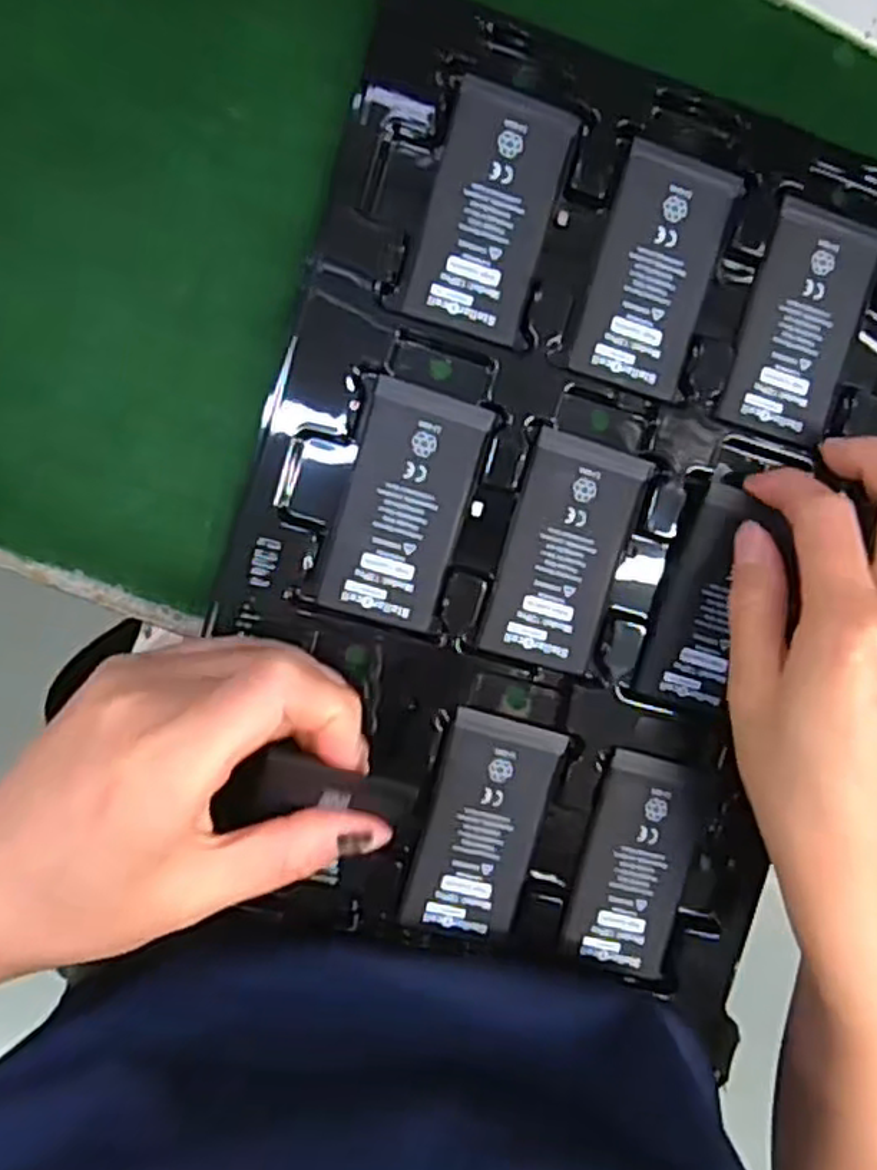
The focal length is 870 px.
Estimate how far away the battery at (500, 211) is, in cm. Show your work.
Opposite edges: (523, 95), (453, 330)
True span ≈ 8.7 cm
Span in the image = √((523 − 453)² + (330 − 95)²) = 245 px
Distance = focal length × true span / span in the image = 870 × 8.7 / 245 = 30.9 cm
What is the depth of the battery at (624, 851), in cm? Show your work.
Opposite edges: (664, 761), (606, 969)
True span ≈ 8.4 cm
Span in the image = √((664 − 606)² + (969 − 761)²) = 216 px
Distance = focal length × true span / span in the image = 870 × 8.4 / 216 = 33.8 cm
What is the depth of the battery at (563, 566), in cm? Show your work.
Opposite edges: (597, 444), (525, 663)
True span ≈ 8.6 cm
Span in the image = √((597 − 525)² + (663 − 444)²) = 231 px
Distance = focal length × true span / span in the image = 870 × 8.6 / 231 = 32.4 cm
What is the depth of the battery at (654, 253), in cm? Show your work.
Opposite edges: (689, 157), (616, 384)
True span ≈ 8.7 cm
Span in the image = √((689 − 616)² + (384 − 157)²) = 238 px
Distance = focal length × true span / span in the image = 870 × 8.7 / 238 = 31.8 cm
